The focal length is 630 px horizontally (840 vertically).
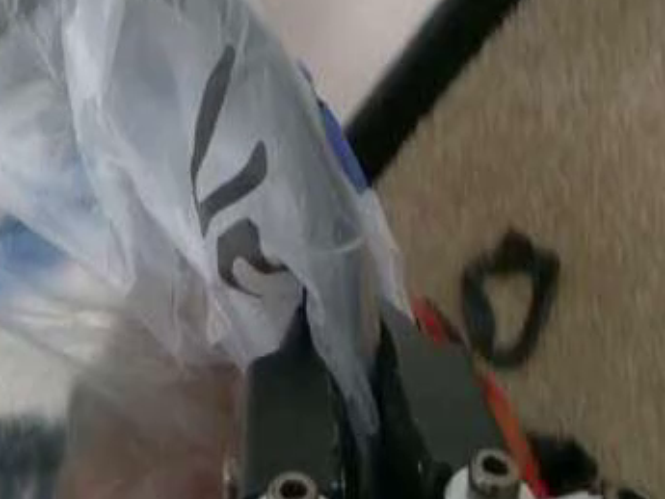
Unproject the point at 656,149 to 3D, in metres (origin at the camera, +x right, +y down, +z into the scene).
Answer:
(0.187, -0.043, 0.386)

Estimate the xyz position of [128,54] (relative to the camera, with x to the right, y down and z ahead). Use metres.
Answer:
(-0.043, -0.030, 0.129)

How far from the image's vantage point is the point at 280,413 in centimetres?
10.1

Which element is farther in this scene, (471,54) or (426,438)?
(471,54)

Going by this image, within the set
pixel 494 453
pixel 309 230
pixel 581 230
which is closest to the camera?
pixel 494 453

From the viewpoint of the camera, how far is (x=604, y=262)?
388 mm

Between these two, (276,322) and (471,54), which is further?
(471,54)

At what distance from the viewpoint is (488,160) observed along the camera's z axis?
1.478 ft

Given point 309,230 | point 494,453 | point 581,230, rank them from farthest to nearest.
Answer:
point 581,230 → point 309,230 → point 494,453

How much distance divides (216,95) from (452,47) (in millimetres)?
362

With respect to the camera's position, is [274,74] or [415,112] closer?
[274,74]

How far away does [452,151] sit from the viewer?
47.0 centimetres

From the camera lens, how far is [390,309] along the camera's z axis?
0.12 meters

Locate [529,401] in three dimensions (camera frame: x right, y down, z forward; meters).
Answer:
(0.121, 0.071, 0.394)

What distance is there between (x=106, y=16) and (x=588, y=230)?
1.107ft

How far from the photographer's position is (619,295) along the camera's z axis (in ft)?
1.24

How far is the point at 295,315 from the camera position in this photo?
4.74 inches

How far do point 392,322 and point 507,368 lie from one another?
1.023 feet

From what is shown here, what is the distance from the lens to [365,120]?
1.520 feet

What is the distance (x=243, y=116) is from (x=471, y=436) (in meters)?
0.06

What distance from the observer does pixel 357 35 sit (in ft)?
1.39

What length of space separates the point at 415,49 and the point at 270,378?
36.8 cm
